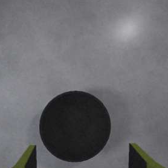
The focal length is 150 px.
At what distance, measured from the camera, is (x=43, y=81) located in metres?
0.238

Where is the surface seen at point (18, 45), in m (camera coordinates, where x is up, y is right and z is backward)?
(0.063, -0.108, -0.235)

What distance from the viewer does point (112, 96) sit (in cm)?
25.0

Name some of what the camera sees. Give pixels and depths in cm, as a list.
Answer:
- bowl [75,126]: 23.8 cm

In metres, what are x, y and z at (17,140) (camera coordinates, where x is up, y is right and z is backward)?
(-0.093, -0.109, -0.231)

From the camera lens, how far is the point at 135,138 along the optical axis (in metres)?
0.253

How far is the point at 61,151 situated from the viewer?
8.51 inches

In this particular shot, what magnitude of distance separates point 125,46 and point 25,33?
0.168 meters

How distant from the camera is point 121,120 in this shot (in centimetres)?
25.1

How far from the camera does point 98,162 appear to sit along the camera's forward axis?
0.245m

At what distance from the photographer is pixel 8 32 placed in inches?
9.19

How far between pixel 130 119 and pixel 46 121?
14.0cm

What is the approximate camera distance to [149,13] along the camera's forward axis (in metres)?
0.261
